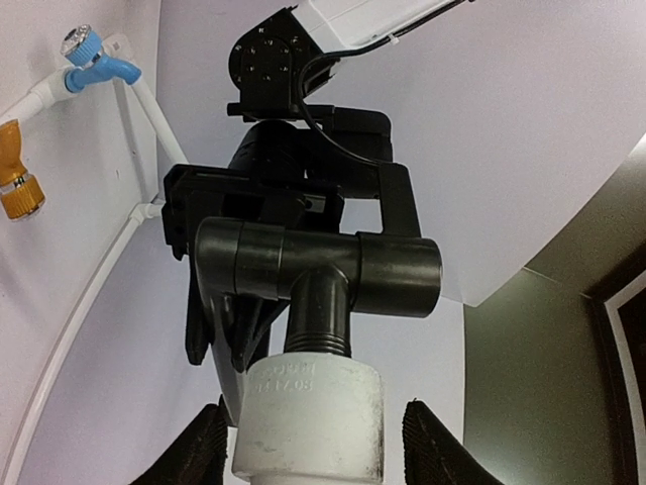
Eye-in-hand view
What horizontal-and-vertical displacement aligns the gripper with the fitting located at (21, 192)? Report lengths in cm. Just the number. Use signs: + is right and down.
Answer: [-23.5, -3.2]
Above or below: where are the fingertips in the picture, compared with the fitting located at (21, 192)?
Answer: below
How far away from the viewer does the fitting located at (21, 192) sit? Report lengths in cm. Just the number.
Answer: 20.5
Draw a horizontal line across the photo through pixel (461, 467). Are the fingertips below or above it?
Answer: above
